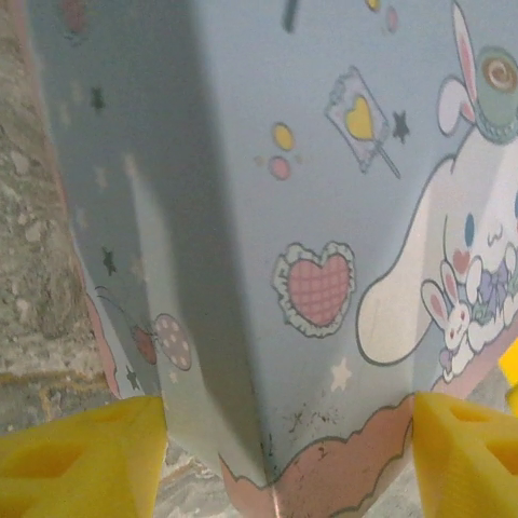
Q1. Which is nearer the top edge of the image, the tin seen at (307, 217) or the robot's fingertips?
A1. the tin seen at (307, 217)

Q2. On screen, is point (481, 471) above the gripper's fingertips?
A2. no

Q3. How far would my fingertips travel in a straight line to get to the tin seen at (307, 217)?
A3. roughly 5.0 centimeters

